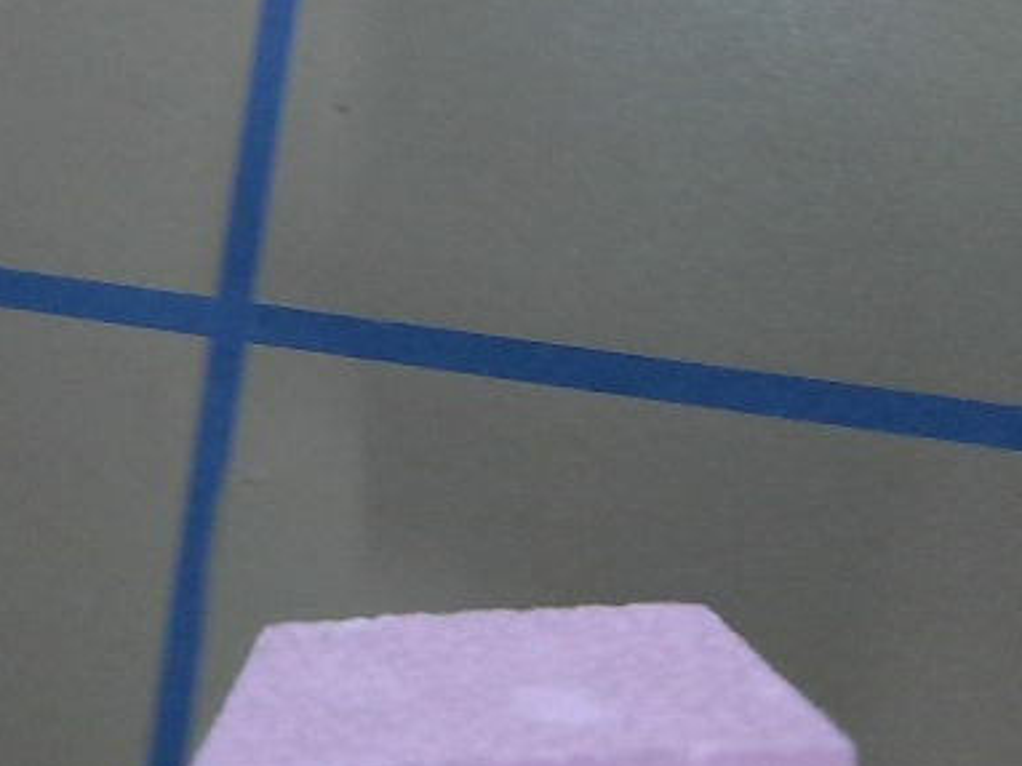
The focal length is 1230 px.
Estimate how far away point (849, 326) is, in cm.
28.6
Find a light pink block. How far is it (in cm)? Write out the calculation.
Pixel: (591, 724)
Edges: (217, 724), (831, 724)
Apparent size = 831 - 217 = 614 px
Actual size ≈ 6.2 cm
Depth = focal length × actual size / apparent size = 1230 × 6.2 / 614 = 12.4 cm
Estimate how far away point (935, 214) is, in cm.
28.8
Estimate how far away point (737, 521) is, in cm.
28.2
